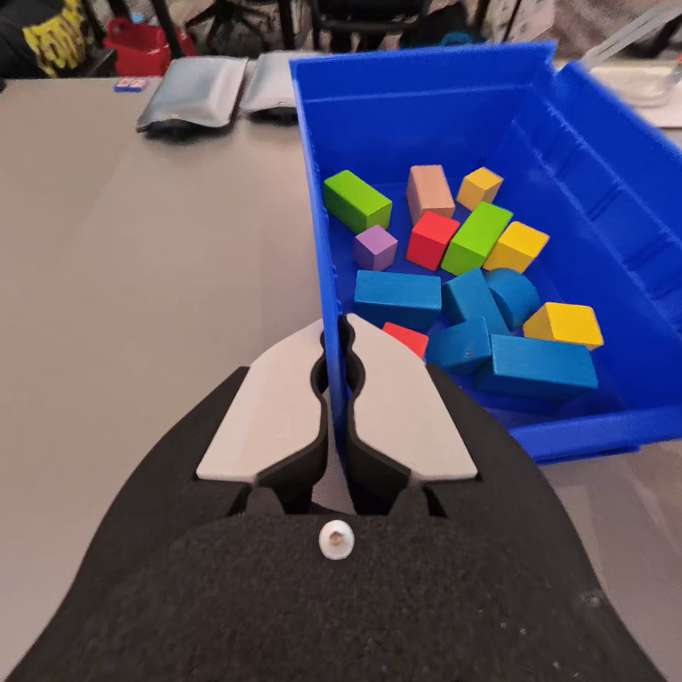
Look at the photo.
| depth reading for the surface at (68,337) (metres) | 0.220 |
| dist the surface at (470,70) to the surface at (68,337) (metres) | 0.383 |
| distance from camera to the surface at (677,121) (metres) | 0.362 |
